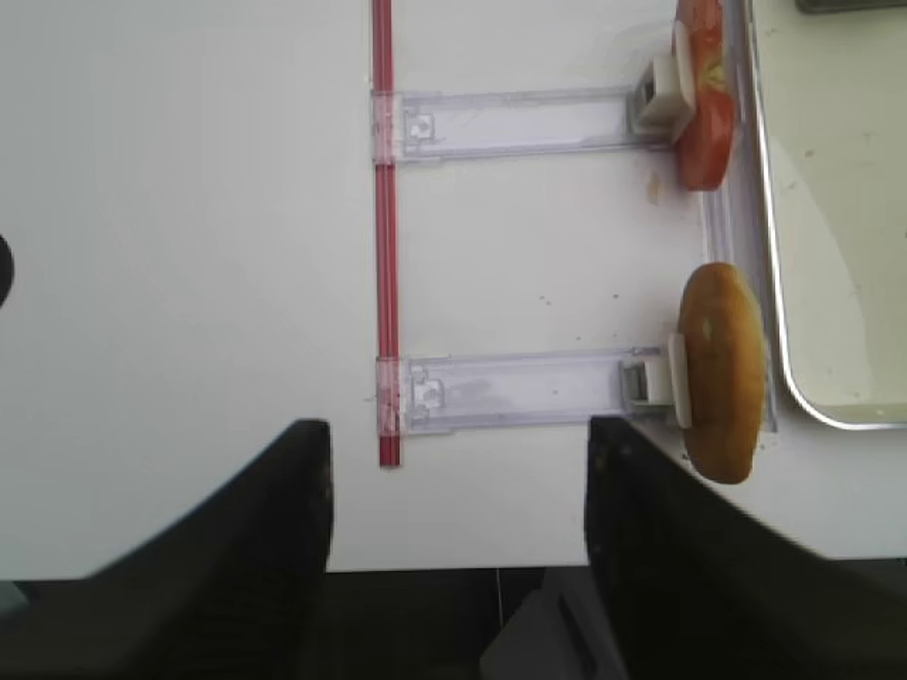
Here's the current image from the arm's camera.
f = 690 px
the tomato slice horizontal side vs hand	Right
the red strip horizontal side vs hand	Left
forward distance from the fingertips along the gripper's pointing direction to the red strip	11.6 in
